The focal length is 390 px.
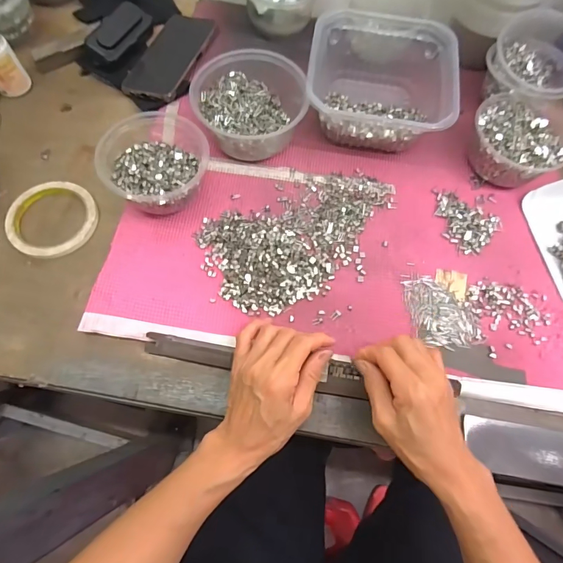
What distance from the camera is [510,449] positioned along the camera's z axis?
1.241 ft

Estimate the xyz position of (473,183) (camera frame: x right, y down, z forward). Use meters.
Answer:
(0.241, -0.124, 0.488)

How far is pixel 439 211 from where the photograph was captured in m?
0.470

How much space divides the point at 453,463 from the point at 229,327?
0.234m

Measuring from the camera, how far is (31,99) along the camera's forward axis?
0.521m

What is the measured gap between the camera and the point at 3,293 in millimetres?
416

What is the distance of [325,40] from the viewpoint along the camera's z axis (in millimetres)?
481

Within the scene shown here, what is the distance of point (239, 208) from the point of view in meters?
0.460

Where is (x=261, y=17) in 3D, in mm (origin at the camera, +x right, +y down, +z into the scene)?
(-29, -368, 541)

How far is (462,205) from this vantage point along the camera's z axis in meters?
0.471

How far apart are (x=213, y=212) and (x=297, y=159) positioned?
12.9 cm

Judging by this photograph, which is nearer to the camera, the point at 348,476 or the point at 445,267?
the point at 445,267

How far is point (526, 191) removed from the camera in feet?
1.570

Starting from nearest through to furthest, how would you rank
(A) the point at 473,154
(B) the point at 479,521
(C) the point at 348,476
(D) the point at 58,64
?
1. (B) the point at 479,521
2. (A) the point at 473,154
3. (D) the point at 58,64
4. (C) the point at 348,476

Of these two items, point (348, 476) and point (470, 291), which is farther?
point (348, 476)

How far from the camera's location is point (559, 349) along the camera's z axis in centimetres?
41.1

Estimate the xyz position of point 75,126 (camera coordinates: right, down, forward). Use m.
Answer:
(-0.269, -0.203, 0.507)

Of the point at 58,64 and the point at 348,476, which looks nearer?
the point at 58,64

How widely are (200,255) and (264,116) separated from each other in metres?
0.197

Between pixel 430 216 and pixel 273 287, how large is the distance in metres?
0.212

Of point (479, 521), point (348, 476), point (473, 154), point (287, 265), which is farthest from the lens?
point (348, 476)

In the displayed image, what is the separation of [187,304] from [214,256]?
6.2 centimetres

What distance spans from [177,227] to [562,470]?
0.466 metres
